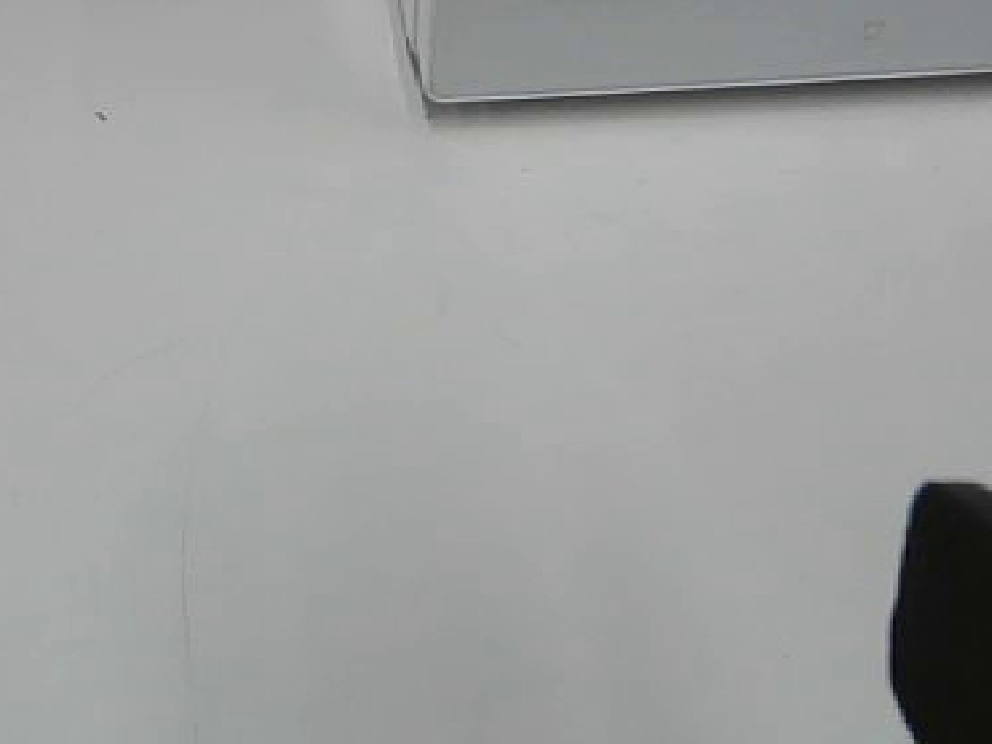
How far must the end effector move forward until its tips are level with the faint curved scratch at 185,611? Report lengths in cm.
24.3 cm.
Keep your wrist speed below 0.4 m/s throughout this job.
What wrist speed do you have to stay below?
0.4 m/s
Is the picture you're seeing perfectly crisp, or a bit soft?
A bit soft
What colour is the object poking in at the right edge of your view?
It is black.
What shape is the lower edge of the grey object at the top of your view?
It is a nearly straight line.
